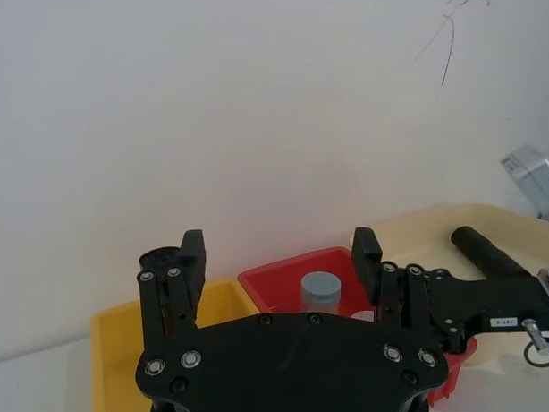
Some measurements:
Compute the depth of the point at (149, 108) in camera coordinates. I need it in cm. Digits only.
42
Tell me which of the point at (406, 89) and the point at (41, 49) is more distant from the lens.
point at (406, 89)
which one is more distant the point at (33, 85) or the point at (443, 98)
point at (443, 98)
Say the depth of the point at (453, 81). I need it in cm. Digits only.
61
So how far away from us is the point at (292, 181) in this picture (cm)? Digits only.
54
